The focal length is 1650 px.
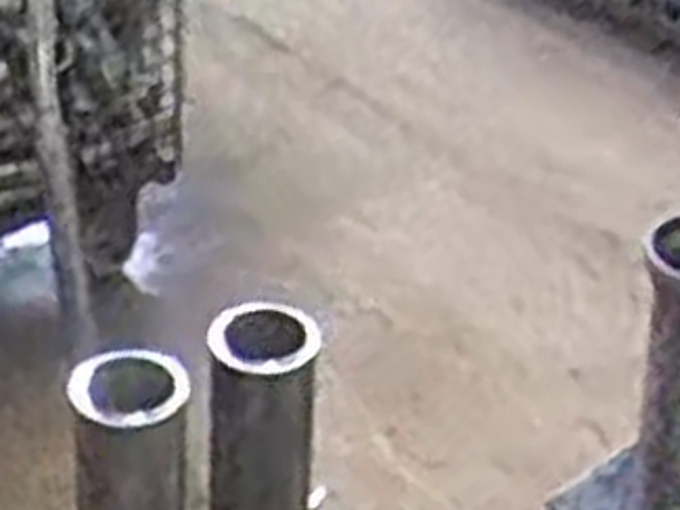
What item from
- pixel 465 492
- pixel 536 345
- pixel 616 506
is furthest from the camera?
pixel 536 345

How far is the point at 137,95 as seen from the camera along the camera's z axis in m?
2.362

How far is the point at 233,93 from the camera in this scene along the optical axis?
2.926 meters

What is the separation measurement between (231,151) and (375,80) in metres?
0.288

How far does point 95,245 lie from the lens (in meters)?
2.418

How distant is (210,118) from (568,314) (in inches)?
32.56

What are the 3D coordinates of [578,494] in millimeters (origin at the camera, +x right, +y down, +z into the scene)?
(130, 130, 914)

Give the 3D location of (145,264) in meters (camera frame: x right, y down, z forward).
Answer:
(-0.297, 0.014, 2.527)

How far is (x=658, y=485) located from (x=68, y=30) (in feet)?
5.055

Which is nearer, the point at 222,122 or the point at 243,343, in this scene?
the point at 243,343

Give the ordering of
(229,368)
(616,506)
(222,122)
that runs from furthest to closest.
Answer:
1. (222,122)
2. (616,506)
3. (229,368)

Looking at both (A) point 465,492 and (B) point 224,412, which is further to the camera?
(A) point 465,492

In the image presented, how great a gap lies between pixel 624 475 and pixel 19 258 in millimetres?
1562

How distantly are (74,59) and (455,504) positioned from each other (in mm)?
795

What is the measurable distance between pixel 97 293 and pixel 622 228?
89.3cm

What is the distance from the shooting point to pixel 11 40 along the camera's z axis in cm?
218.1

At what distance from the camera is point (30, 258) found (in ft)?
7.709

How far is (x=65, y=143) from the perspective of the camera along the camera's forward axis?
2.310 m

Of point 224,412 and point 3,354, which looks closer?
point 224,412

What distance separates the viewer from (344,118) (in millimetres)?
2924

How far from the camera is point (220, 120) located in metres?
2.938

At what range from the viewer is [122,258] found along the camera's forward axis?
246.2cm

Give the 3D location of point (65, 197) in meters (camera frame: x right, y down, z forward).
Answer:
(-0.387, -0.081, 2.334)
